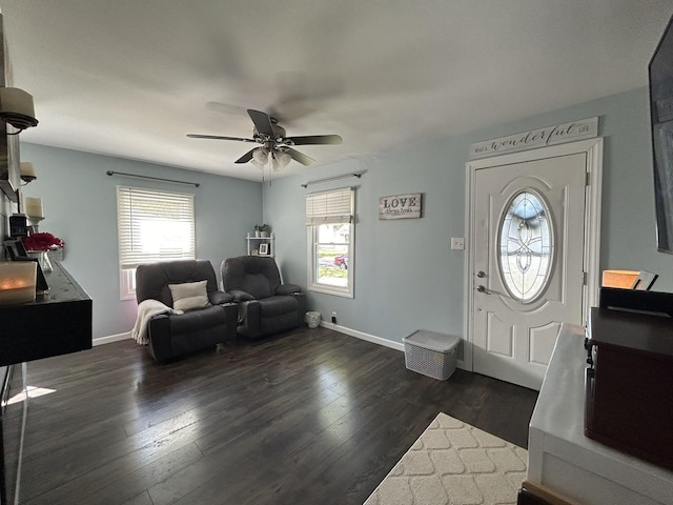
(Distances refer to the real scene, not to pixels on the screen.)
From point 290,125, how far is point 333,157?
1166mm

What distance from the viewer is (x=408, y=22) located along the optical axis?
1387 mm

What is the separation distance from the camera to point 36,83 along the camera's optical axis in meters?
1.92

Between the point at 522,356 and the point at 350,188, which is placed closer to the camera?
the point at 522,356

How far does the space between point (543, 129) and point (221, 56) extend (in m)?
2.59

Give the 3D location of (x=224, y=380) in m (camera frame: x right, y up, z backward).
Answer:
(-1.09, -1.24, -2.67)

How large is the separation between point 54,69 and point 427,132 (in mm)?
2955

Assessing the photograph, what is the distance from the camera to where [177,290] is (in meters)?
3.52

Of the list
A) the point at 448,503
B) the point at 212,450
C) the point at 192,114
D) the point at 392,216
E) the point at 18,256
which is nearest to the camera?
the point at 18,256

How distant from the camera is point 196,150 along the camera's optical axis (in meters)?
3.39

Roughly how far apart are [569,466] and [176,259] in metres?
4.70

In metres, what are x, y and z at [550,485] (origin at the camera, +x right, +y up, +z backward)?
(0.52, -0.57, -0.67)

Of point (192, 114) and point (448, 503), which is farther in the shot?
point (192, 114)

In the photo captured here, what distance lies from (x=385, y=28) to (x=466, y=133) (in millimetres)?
1769

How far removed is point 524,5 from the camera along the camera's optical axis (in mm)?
1292

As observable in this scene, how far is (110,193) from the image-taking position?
11.8ft

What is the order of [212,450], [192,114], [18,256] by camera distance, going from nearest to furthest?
1. [18,256]
2. [212,450]
3. [192,114]

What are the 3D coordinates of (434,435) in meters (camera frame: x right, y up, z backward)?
(0.70, -1.29, -1.95)

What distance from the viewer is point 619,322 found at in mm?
829

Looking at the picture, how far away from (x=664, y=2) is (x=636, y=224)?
1416 mm

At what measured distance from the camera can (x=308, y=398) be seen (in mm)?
2393

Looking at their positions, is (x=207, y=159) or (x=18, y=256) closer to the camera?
(x=18, y=256)

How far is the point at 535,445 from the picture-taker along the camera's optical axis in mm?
691
